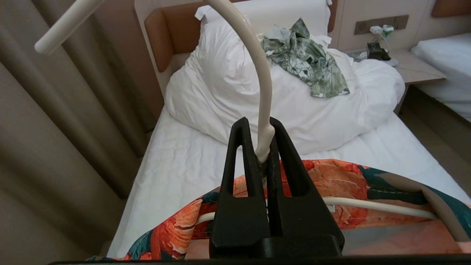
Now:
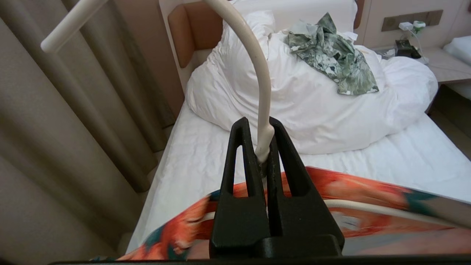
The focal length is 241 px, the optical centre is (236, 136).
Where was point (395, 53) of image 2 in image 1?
[367, 56]
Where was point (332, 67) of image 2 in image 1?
[305, 71]
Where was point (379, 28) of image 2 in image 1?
[352, 31]
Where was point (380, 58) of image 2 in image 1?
[352, 61]
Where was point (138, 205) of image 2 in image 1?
[118, 212]
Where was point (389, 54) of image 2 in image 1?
[362, 56]
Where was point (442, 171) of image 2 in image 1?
[408, 167]
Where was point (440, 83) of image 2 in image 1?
[407, 84]
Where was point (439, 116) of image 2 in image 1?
[411, 116]
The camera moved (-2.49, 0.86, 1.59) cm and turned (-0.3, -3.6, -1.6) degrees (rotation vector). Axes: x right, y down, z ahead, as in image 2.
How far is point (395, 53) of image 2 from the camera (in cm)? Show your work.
Same point in image 1: (367, 56)
Lens distortion: small
Corrected for the turn = (367, 56) rotated by (0.3, 3.6, 1.6) degrees = (390, 56)
Shift in x = 390 - 395 = -5 px, too small to triangulate
Depth by eye ~ 168.2 cm
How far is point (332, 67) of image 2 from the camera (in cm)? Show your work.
Same point in image 1: (305, 71)
Lens distortion: small
Corrected for the turn = (305, 71) rotated by (0.3, 3.6, 1.6) degrees = (324, 70)
Shift in x = 324 - 332 = -8 px, too small to triangulate
Depth by eye ~ 86.4 cm
